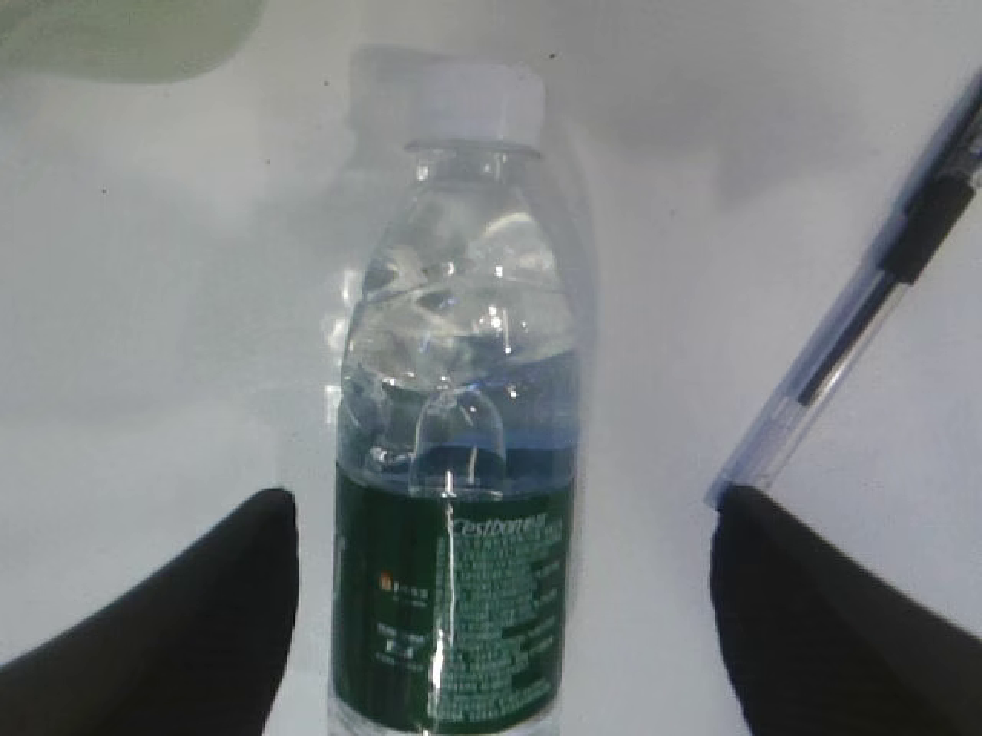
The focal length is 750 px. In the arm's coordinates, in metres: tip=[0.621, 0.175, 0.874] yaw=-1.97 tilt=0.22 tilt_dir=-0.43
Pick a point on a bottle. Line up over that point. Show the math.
Bottle: pixel (458, 462)
Going straight down, the gripper lands at: (501, 459)
Error right in the picture ≈ -0.009 m
Error up in the picture ≈ -0.001 m
Picture right, in the arm's axes = (cos(yaw), sin(yaw)) = (cos(-1.97), sin(-1.97)) = (-0.389, -0.921)
Picture up, in the arm's axes = (-sin(yaw), cos(yaw)) = (0.921, -0.389)
Move = error right * picture right + error up * picture up = -0.009 * (-0.389, -0.921) + (-0.001) * (0.921, -0.389) = (0.003, 0.009) m
New position = tip + move = (0.621, 0.175) + (0.003, 0.009) = (0.624, 0.184) m
Length of the move = sqrt(0.003^2 + 0.009^2) = 0.009 m
Already lined up (within 0.02 m)? 0.009 < 0.02, so yes
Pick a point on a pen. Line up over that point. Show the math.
Pen: pixel (860, 322)
Going straight down, the gripper lands at: (501, 459)
Error right in the picture ≈ 0.101 m
Error up in the picture ≈ 0.023 m
Picture right, in the arm's axes = (cos(yaw), sin(yaw)) = (cos(-1.97), sin(-1.97)) = (-0.389, -0.921)
Picture up, in the arm's axes = (-sin(yaw), cos(yaw)) = (0.921, -0.389)
Move = error right * picture right + error up * picture up = 0.101 * (-0.389, -0.921) + 0.023 * (0.921, -0.389) = (-0.018, -0.102) m
New position = tip + move = (0.621, 0.175) + (-0.018, -0.102) = (0.603, 0.073) m
Length of the move = sqrt((-0.018)^2 + (-0.102)^2) = 0.104 m
Already lined up (within 0.02 m)? 0.104 >= 0.02, so no
